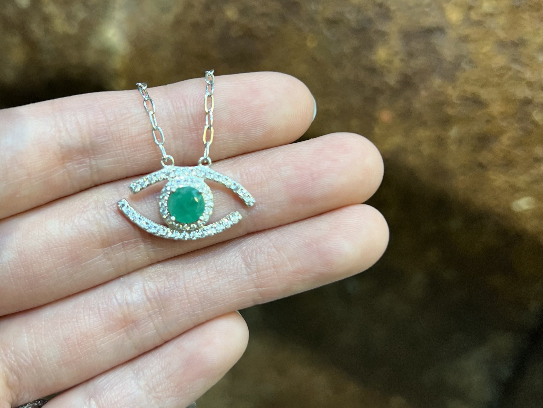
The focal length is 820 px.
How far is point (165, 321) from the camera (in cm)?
14.7
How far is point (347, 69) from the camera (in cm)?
16.2
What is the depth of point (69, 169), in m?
0.146
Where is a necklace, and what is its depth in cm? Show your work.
Position in the image: (184, 183)
Endpoints: (186, 238), (205, 73)
Size in pixels = sqrt((205 - 186)^2 + (238 - 73)^2) = 166 px
True size: about 3.0 cm
Distance from the camera = focal length * true size / size in pixels = 820 * 3.0 / 166 = 14.8 cm
